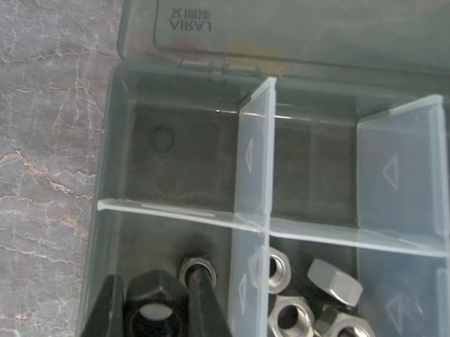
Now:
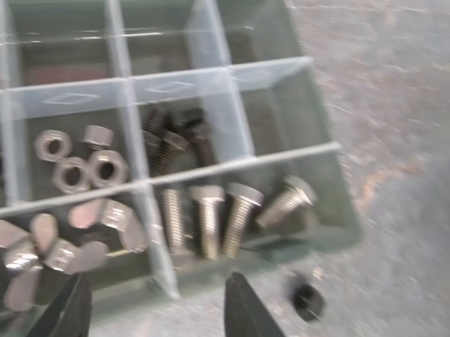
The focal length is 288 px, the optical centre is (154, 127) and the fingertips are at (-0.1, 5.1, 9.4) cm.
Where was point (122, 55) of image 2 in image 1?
[447, 214]
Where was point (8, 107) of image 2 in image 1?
[270, 259]
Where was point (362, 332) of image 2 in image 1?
out of view
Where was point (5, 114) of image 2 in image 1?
[263, 272]
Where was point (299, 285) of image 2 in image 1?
out of view
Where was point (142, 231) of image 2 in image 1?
out of view
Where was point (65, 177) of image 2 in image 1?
[280, 317]
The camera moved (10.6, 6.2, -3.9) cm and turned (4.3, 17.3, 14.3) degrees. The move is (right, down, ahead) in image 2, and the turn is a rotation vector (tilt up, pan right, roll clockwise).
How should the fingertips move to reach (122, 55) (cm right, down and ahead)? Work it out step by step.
Match in image 1: (447, 214)
Lens distortion: small
With the camera's turn undone = (447, 214) rotated by (-4.3, -17.3, -14.3) degrees = (323, 165)
Disparity in x = 323 − 122 = 201 px
Pixels from centre = 323 − 154 = 169 px
Depth = (focal length × move right − pixels from centre × move ahead) / disparity = (288 × 10.6 − 169 × (-3.9)) / 201 = (3052.8 − (-659.1)) / 201 = 3711.9 / 201 = 18.5 cm
Right of the camera ≈ -2.1 cm
Down from the camera ≈ -4.3 cm
Offset = (right, down, depth) − fingertips = (-2.1, -4.3, 18.5) − (-0.1, 5.1, 9.4) = (-2.0, -9.4, 9.1) cm
If I closed now, would that point be between the fingertips? no
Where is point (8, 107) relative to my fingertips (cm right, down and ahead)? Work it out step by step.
Match in image 1: (270, 259)
Lens distortion: small
With the camera's turn undone = (270, 259) rotated by (-4.3, -17.3, -14.3) degrees = (210, 252)
Disparity in x = 210 − 8 = 202 px
Pixels from centre = 210 − 154 = 56 px
Depth = (focal length × move right − pixels from centre × move ahead) / disparity = (288 × 10.6 − 56 × (-3.9)) / 202 = (3052.8 − (-218.4)) / 202 = 3271.2 / 202 = 16.2 cm
Right of the camera = (x − centre x) × depth / focal length = (8 − 154) × 16.2 / 288 = -8.2 cm
Down from the camera = (y − centre y) × depth / focal length = (107 − 127) × 16.2 / 288 = -1.1 cm
Offset = (right, down, depth) − fingertips = (-8.2, -1.1, 16.2) − (-0.1, 5.1, 9.4) = (-8.1, -6.2, 6.8) cm
If I closed now, would that point be between the fingertips? no
